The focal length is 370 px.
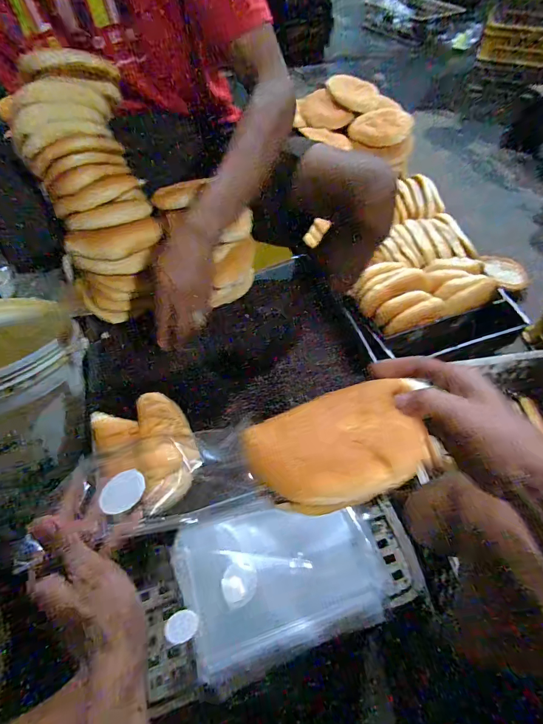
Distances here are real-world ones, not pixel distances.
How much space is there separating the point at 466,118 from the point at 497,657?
202.2 cm

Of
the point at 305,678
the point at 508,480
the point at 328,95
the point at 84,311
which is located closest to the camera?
the point at 508,480

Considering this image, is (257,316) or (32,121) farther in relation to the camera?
(257,316)

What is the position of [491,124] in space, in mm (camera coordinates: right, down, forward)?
(920, -997, 1564)

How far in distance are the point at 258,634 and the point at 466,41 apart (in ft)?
9.441

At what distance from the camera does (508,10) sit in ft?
5.581

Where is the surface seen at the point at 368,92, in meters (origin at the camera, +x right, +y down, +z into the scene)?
(0.273, -0.757, 1.047)

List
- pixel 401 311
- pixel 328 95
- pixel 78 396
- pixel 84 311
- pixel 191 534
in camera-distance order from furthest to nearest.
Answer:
pixel 328 95
pixel 401 311
pixel 84 311
pixel 78 396
pixel 191 534

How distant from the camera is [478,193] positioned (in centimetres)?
160.4

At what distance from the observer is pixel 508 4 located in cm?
169.5

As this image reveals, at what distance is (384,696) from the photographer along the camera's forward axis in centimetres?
38.1

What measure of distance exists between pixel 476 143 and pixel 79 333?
1.795m

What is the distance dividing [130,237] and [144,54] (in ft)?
0.851

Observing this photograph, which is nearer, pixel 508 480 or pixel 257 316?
pixel 508 480

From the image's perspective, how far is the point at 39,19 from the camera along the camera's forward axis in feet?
1.711

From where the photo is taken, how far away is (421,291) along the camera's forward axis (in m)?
0.820

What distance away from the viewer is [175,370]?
25.50 inches

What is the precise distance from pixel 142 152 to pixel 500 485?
0.690m

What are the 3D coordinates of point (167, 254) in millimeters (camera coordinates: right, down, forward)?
(-173, -179, 618)

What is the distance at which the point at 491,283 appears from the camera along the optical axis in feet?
2.700

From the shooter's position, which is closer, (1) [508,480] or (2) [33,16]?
(1) [508,480]

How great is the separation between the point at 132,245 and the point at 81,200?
0.089 meters

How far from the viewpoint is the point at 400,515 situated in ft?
1.752
